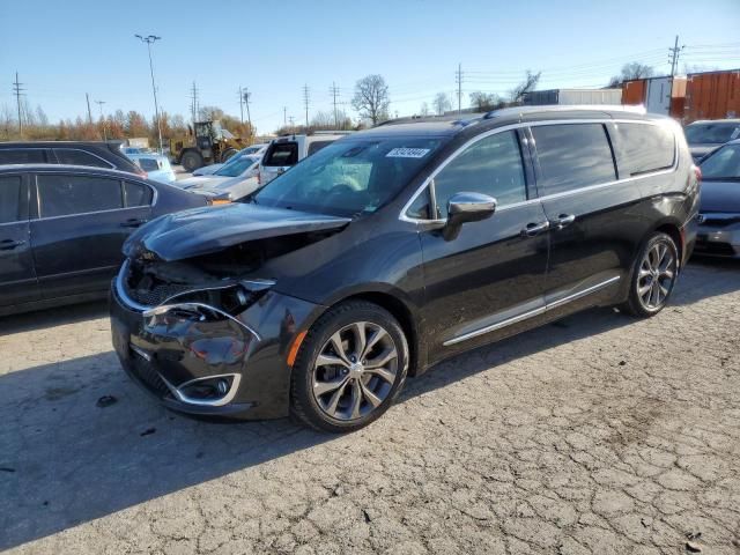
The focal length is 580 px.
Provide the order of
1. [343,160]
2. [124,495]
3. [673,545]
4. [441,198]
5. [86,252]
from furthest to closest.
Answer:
[86,252] > [343,160] > [441,198] > [124,495] > [673,545]

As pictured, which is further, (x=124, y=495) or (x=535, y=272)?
(x=535, y=272)

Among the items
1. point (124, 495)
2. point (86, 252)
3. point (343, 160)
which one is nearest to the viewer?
point (124, 495)

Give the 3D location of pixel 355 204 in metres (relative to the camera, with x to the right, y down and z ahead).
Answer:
(-0.09, -0.47, 3.73)

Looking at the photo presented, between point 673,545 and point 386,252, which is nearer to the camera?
point 673,545

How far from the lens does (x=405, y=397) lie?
12.6 feet

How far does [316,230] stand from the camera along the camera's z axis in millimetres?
3258

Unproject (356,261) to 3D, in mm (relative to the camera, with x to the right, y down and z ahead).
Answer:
(-74, -87, 3250)

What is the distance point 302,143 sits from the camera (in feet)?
35.0

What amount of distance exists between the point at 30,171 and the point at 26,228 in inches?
23.0

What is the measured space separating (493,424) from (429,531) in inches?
40.7

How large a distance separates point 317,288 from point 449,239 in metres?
0.97

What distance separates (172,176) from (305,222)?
14739 millimetres

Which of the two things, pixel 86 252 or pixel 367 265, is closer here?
pixel 367 265

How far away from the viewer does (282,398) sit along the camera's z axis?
3.11 m

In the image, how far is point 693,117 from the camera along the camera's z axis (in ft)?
84.2

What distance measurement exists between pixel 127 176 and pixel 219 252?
3329 mm

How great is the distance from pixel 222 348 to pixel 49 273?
323 centimetres

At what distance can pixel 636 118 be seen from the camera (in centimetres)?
504

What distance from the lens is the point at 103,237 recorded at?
5.60 metres

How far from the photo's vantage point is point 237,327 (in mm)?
2975

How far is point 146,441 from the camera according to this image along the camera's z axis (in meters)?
3.38

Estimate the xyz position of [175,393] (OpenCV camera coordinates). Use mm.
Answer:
(-1040, 620, 3107)
